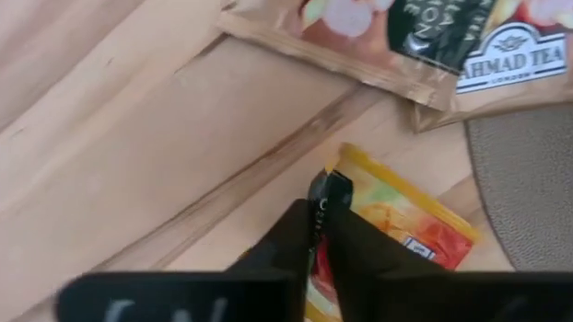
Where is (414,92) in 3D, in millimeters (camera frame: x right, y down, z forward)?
(37, -20, 86)

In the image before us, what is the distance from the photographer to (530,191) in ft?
0.322

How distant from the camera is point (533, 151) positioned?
94 millimetres

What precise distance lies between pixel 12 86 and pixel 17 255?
5.5cm

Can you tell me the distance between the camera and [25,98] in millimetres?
85

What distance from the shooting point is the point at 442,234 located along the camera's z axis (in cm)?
9.6

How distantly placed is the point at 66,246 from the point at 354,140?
99 millimetres

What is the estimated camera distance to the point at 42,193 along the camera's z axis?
9.3 cm

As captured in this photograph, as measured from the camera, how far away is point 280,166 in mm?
93

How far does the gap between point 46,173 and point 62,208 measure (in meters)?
0.012

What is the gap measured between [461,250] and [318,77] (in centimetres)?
7.4

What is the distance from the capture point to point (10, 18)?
7.9cm

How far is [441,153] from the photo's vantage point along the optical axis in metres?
0.093

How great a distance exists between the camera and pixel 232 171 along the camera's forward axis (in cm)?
9.3

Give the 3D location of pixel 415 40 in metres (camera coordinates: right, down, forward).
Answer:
(0.035, -0.033, 0.080)

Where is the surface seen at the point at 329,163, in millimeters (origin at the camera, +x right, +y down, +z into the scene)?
(13, 1, 93)

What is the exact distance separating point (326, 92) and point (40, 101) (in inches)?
3.22

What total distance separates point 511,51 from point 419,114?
0.028 metres
